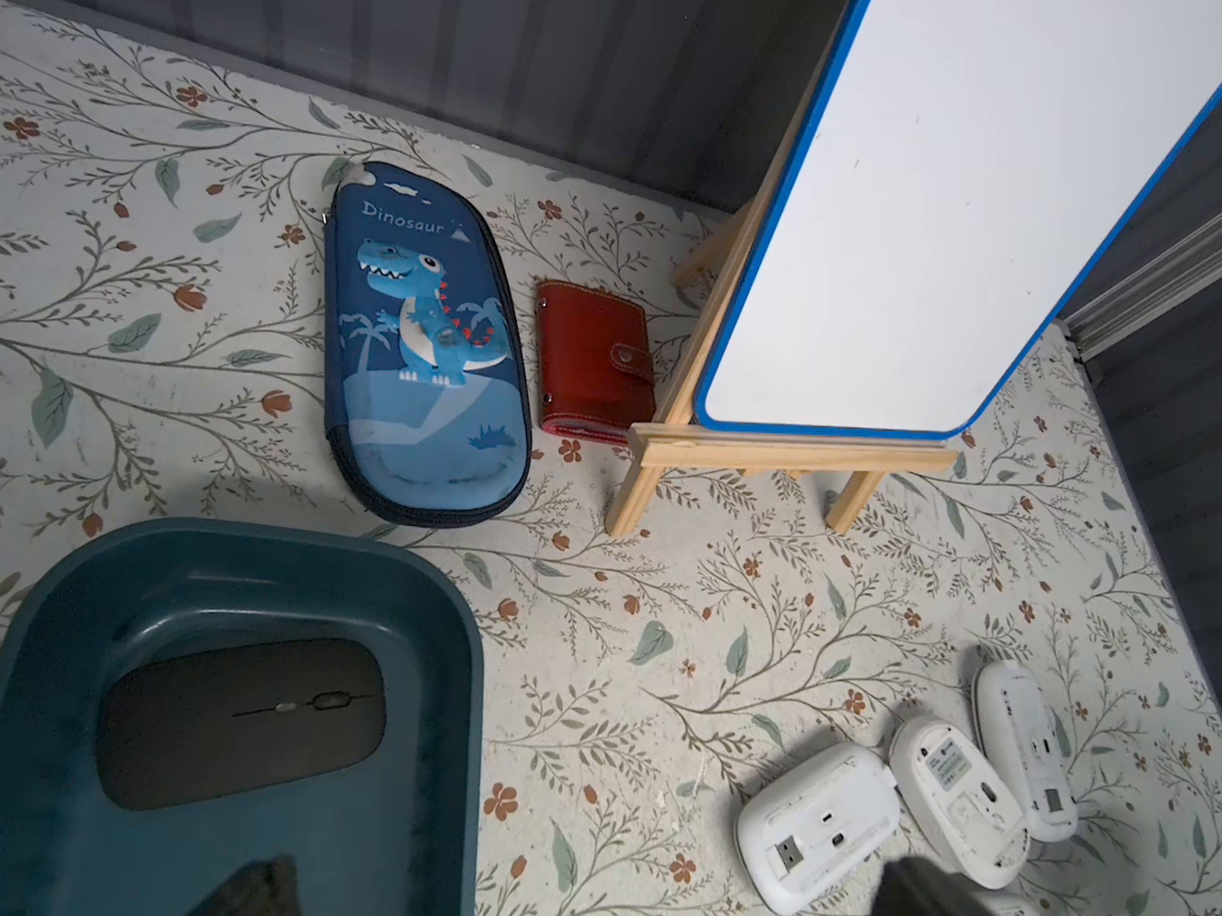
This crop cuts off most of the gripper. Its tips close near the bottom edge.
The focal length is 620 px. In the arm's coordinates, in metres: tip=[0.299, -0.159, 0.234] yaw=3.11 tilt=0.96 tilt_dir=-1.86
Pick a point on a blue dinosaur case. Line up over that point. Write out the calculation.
Blue dinosaur case: pixel (423, 373)
Where the gripper would land: (413, 869)
Gap right in the image ≈ -0.024 m
Gap up in the image ≈ 0.227 m
Image right, in the arm's axes = (cos(yaw), sin(yaw)) = (cos(3.11), sin(3.11)) = (-1.000, 0.032)
Image up, in the arm's axes = (-sin(yaw), cos(yaw)) = (-0.032, -1.000)
Move = gap right × image right + gap up × image up = -0.024 × (-1.000, 0.032) + 0.227 × (-0.032, -1.000) = (0.017, -0.228) m
Target = tip + move = (0.299, -0.159) + (0.017, -0.228) = (0.316, -0.387) m
Distance to move = √(0.017² + (-0.228)²) = 0.229 m
Lined up before the move (within 0.02 m)? 0.229 ≥ 0.02, so no
